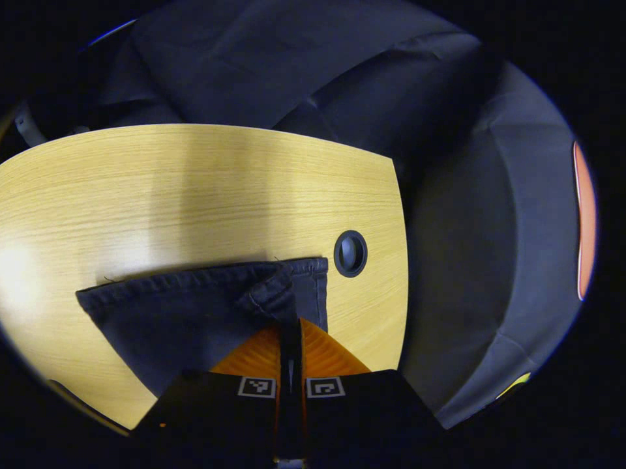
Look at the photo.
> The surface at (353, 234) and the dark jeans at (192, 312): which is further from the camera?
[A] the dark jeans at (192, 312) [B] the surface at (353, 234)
B
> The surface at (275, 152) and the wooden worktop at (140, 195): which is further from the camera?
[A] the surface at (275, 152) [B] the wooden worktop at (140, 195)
A
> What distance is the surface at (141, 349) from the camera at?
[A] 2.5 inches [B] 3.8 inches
B
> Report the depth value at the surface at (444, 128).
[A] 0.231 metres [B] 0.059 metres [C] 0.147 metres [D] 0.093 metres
A
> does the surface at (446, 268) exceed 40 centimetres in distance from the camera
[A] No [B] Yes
A
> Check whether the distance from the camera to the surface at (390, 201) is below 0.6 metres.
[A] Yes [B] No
A
